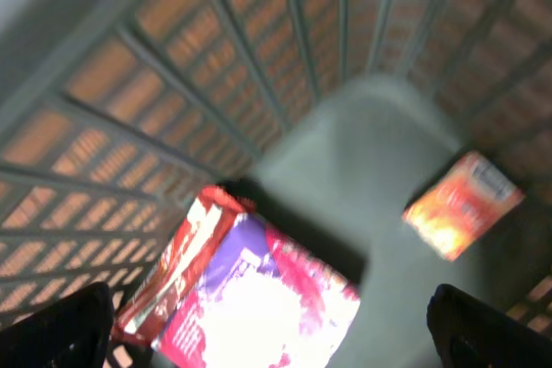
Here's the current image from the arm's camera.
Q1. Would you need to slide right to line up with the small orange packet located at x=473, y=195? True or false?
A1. true

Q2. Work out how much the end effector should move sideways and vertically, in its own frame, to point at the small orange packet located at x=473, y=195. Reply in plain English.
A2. The in-plane displacement from the gripper axis to the small orange packet located at x=473, y=195 amounts to 6.3 inches right and 1.9 inches down.

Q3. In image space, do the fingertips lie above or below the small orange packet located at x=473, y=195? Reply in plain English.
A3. In the photo, the fingertips are below the small orange packet located at x=473, y=195.

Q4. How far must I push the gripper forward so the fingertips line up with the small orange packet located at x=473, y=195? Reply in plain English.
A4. Along the gripper's pointing direction, the small orange packet located at x=473, y=195 lies ahead of the fingertips by 6.2 inches.

